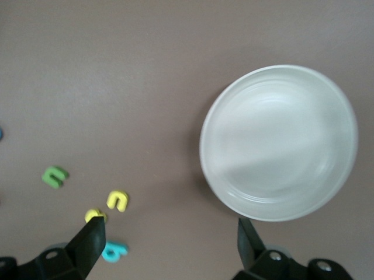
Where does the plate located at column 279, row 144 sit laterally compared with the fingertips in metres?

Something like 0.134 m right.

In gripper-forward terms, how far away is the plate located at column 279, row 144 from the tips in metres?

Around 0.142 m forward.

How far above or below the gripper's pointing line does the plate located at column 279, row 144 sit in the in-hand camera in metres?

Just 0.040 m up.

